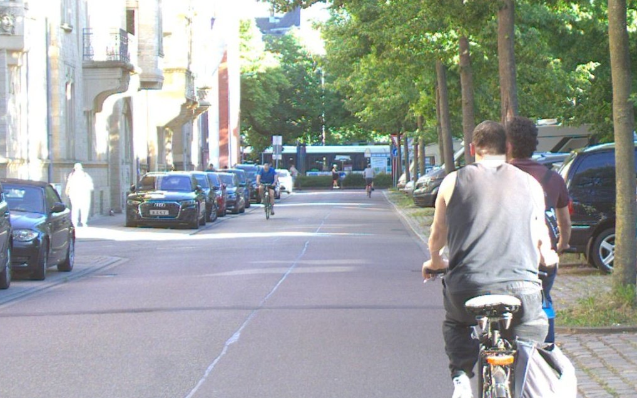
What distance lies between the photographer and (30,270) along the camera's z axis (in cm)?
2820

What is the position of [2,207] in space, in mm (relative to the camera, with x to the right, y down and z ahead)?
(-3812, 100, 25959)

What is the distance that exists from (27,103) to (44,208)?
1977cm

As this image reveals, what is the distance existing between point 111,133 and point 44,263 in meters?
33.5

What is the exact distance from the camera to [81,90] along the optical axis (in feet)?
187

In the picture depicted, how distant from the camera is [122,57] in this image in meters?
61.6

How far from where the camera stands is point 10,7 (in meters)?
49.9

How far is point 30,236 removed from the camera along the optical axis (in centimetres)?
2836

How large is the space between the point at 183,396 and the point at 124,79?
4823 centimetres

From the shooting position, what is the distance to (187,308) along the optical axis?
22144 mm

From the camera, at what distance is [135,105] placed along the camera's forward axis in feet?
232

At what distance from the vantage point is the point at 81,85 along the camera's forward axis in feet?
188

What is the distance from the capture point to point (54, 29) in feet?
179

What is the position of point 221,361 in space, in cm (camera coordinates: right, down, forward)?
(-72, 121, 1613)

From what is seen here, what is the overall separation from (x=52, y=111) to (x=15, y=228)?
28.4 meters

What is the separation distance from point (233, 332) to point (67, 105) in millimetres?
38538

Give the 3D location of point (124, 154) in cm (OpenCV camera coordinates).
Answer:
(-594, -136, 6587)
